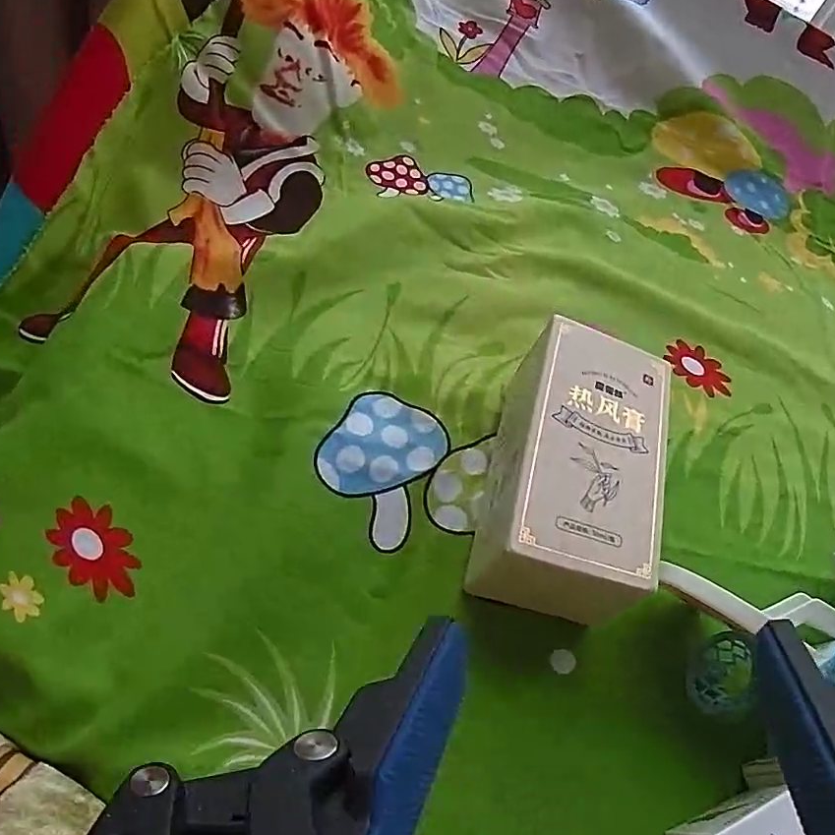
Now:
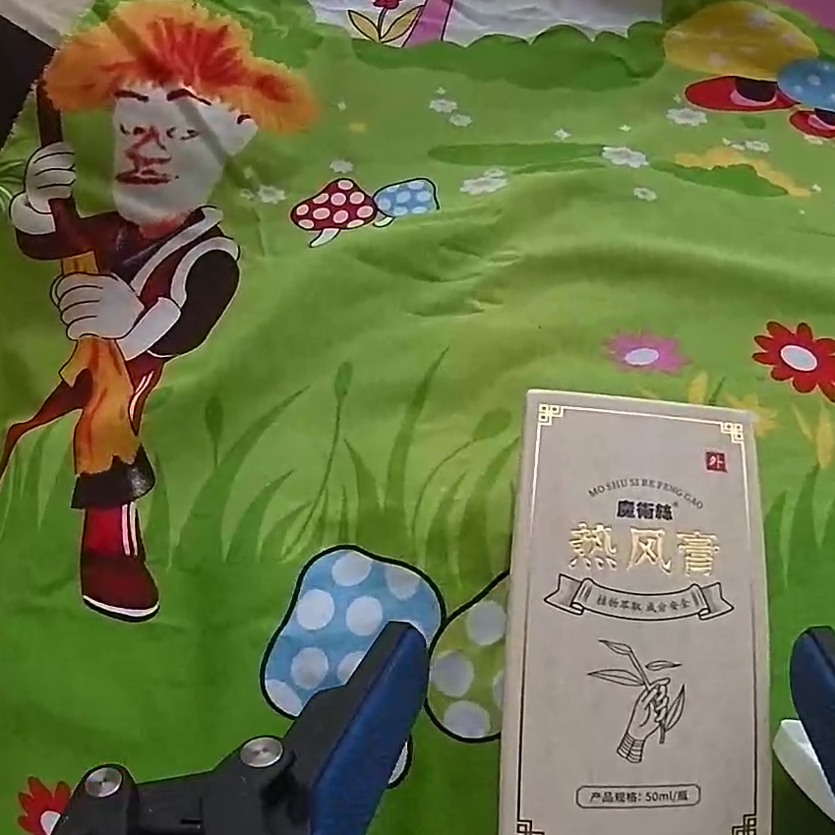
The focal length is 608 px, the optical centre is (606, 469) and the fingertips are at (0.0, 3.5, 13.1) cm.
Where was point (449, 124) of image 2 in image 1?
[489, 143]
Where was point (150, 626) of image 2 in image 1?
[219, 408]
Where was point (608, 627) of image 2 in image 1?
[583, 438]
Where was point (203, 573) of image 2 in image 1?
[270, 384]
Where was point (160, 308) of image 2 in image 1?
[259, 197]
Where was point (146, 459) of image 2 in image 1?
[243, 294]
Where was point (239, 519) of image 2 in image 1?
[308, 356]
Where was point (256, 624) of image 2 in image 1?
[315, 421]
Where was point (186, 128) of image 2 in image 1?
[318, 72]
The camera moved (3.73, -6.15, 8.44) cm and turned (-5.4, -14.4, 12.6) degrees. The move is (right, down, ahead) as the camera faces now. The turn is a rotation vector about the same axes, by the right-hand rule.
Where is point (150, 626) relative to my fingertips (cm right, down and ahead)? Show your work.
In image 1: (219, 408)
Lens distortion: too large to triangulate
Estimated depth ~ 13.6 cm
Right of the camera ~ -13.2 cm
Down from the camera ~ 4.5 cm
Offset = (right, down, depth) - fingertips = (-13.2, 4.5, 13.6) - (0.0, 3.5, 13.1) = (-13.2, 1.0, 0.5) cm
Between the fingers? no
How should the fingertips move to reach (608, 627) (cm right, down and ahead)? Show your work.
In image 1: (583, 438)
Lens distortion: small
Corrected for the turn = (583, 438) rotated by (5.4, 14.4, -12.6) degrees = (724, 368)
Shift in y = 368 - 627 = -259 px
Pixels from centre = 368 - 469 = -101 px
Depth = (focal length * move down - pixels from centre * move ahead) / shift = (608 * (-6.15) - (-101) * 8.44) / (-259) = (-3739.2 - (-852.44)) / (-259) = -2886.76 / (-259) = 11.1 cm
Right of the camera = (x - centre x) * depth / focal length = (608 - 606) * 11.1 / 608 = 0.0 cm
Down from the camera = (y - centre y) * depth / focal length = (627 - 469) * 11.1 / 608 = 2.9 cm
Offset = (right, down, depth) - fingertips = (0.0, 2.9, 11.1) - (0.0, 3.5, 13.1) = (0.0, -0.6, -2.0) cm
Between the fingers? yes
